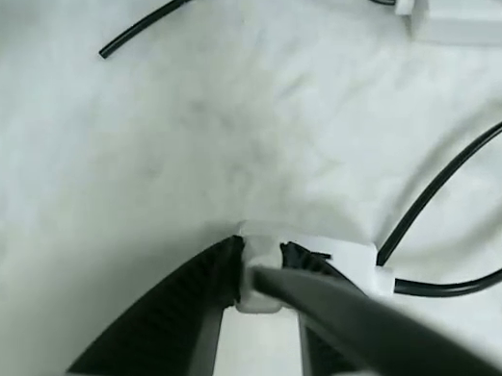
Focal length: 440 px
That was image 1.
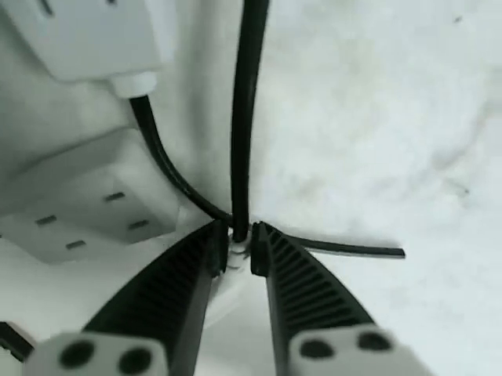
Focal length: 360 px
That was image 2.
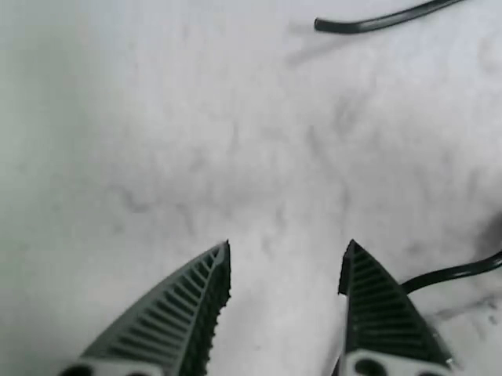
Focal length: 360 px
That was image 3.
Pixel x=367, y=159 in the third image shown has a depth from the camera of 15 cm.
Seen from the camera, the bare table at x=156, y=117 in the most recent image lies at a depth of 16 cm.
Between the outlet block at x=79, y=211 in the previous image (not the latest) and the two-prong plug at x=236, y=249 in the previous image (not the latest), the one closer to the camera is the outlet block.
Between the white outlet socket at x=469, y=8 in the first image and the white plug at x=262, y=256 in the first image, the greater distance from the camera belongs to the white outlet socket.
